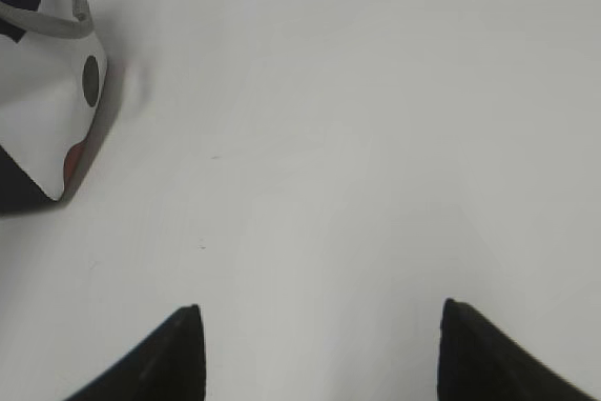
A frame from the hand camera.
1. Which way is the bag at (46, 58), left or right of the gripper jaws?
Relative to the end effector, the bag at (46, 58) falls on the left.
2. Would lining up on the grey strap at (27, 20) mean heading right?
nope
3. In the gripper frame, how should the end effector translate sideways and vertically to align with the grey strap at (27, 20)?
To center the grey strap at (27, 20) on the tool axis, the gripper moves 212mm left and 57mm up.
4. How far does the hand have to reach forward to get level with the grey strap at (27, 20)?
The approach depth from the fingertips to the grey strap at (27, 20) is about 323mm.
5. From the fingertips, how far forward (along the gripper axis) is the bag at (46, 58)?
The axial distance from the jaws to the bag at (46, 58) is 348mm.
